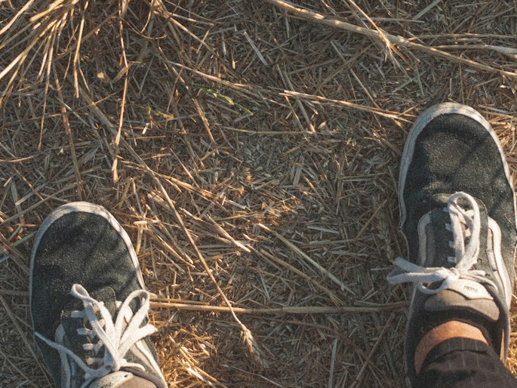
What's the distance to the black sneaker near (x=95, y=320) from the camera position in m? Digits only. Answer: 0.726
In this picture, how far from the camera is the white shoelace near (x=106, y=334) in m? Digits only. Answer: 0.719
